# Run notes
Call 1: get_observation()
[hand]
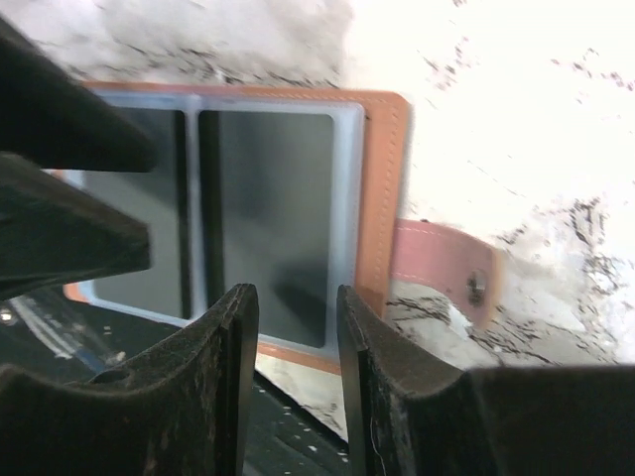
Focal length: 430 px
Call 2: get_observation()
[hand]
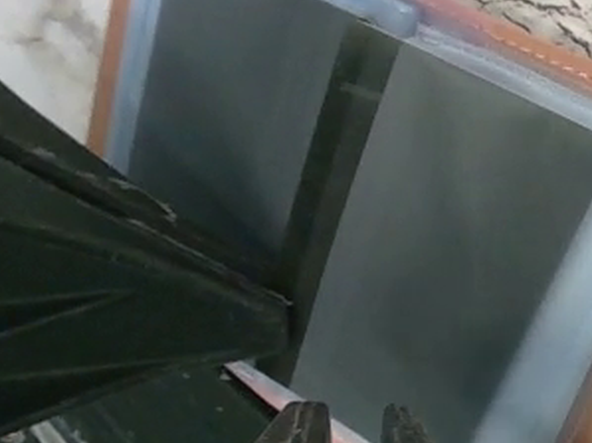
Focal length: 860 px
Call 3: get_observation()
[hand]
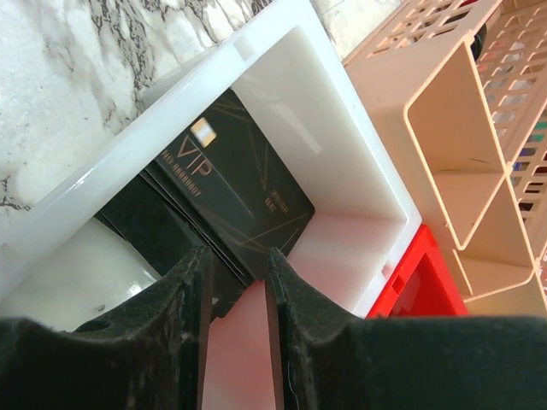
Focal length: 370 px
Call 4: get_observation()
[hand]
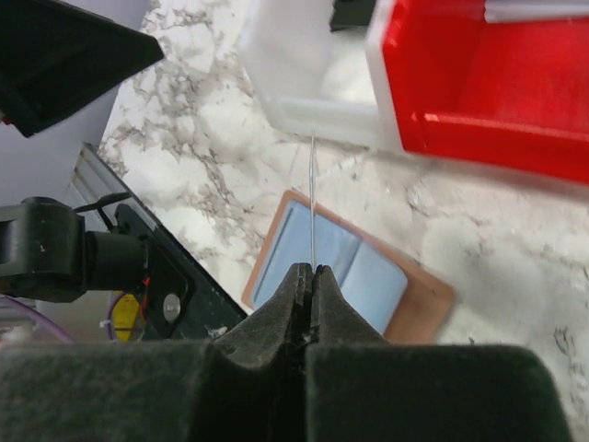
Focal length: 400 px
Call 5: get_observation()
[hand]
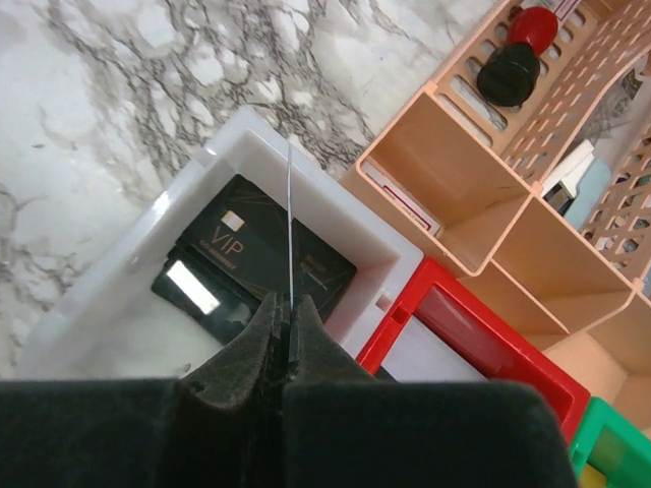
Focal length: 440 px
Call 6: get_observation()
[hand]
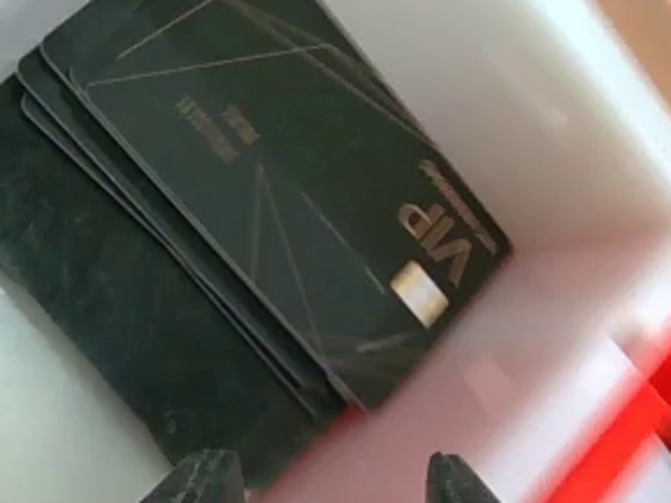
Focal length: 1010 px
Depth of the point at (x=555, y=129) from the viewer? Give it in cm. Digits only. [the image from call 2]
15.0
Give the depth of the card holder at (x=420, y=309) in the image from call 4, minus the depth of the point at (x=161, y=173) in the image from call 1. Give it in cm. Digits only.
6.8
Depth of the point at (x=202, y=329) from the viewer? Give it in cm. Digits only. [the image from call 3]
11.5
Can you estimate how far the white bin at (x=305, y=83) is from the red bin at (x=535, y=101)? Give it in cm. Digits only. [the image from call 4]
16.5
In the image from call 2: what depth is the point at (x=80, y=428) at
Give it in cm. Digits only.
26.7
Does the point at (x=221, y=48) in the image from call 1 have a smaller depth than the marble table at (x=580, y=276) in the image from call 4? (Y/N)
Y.
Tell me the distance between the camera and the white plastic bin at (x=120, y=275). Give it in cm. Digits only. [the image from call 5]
19.5
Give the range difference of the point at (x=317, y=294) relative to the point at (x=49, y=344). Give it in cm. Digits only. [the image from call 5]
8.7
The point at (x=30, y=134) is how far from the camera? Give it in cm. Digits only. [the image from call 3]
14.5
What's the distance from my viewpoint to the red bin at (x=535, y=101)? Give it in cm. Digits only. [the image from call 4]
20.7
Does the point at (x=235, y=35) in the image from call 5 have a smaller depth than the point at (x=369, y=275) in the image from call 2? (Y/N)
N.
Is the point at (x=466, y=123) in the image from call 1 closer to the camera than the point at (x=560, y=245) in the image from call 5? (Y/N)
Y.
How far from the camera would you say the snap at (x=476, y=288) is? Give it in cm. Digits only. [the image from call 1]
14.2
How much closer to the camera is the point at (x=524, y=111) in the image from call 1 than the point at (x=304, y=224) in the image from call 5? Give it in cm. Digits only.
14.4
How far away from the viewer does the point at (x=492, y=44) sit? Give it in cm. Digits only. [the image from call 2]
16.4
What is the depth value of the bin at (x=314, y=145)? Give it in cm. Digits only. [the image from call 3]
17.3
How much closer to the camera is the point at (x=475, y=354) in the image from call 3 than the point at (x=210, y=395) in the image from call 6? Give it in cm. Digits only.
17.1
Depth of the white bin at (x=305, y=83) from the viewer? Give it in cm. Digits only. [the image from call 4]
30.9
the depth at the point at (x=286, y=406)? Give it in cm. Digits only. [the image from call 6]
20.9
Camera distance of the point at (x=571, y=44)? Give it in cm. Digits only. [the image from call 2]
15.6
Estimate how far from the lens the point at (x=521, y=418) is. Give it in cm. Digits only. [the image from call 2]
16.4
